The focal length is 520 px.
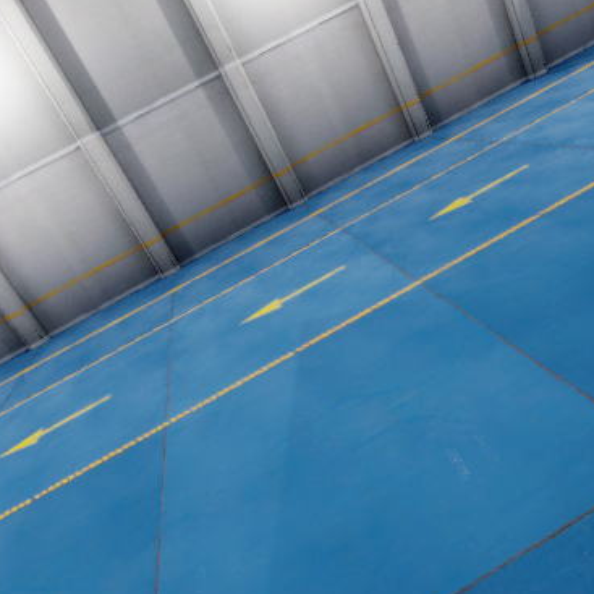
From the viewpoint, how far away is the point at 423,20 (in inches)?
534

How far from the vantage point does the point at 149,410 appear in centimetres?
781

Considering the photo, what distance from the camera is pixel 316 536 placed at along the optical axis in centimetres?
446

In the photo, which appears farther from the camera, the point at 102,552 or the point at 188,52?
the point at 188,52

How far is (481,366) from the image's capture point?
17.3 feet

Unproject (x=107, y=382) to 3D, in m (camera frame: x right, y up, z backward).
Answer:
(-3.42, -1.51, -9.50)

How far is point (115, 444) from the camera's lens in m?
7.40

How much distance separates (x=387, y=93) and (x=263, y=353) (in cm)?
957

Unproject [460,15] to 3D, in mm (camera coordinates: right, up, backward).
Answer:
(4525, 7822, -13729)

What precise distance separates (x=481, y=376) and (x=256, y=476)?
2467mm

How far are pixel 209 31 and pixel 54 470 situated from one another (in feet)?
33.9

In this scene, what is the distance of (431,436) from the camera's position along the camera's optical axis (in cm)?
479

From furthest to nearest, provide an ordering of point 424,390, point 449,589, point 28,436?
point 28,436 > point 424,390 > point 449,589

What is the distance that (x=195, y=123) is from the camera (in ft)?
43.4

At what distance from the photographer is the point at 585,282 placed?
562 cm

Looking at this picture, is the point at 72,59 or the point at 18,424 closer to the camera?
the point at 18,424

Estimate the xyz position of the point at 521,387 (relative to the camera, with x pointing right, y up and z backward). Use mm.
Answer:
(2035, -800, -4778)

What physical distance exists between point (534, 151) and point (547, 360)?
6.15 metres

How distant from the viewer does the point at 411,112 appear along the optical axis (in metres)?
14.1

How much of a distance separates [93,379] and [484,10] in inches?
541

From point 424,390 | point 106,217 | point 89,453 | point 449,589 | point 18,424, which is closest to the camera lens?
point 449,589

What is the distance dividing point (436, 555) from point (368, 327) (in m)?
3.41

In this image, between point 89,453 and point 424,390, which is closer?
point 424,390
